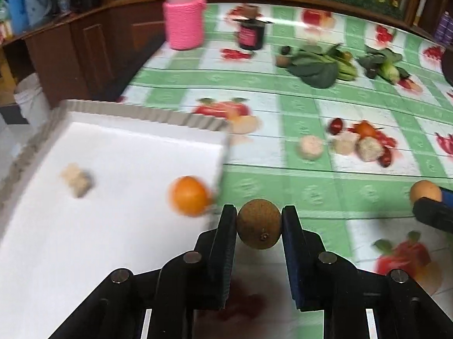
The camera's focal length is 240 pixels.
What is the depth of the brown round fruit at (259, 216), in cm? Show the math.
Physical size ≈ 2.6 cm
Edge pixels: (259, 198), (259, 249)
Apparent size = 249 − 198 = 51 px
Depth = focal length × physical size ÷ apparent size = 240 × 2.6 ÷ 51 = 12.2 cm
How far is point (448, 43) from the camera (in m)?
1.08
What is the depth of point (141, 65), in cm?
38.3
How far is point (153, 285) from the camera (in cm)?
6.8
